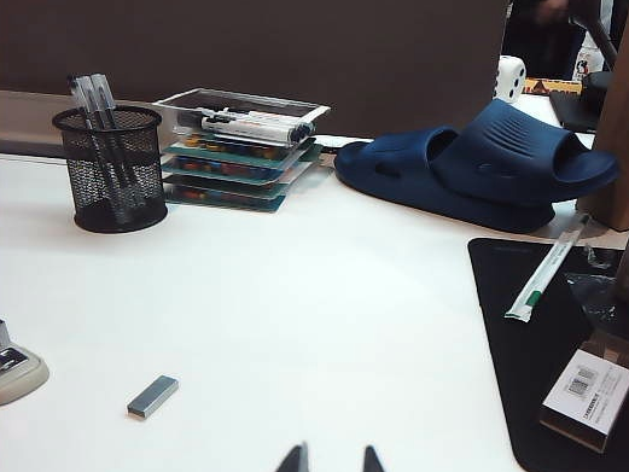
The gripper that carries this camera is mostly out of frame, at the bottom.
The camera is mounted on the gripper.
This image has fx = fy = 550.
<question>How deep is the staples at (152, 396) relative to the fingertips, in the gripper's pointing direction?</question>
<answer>17 cm</answer>
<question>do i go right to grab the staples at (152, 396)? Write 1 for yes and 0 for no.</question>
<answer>0</answer>
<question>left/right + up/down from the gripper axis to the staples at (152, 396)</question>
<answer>13 cm to the left / 16 cm down</answer>
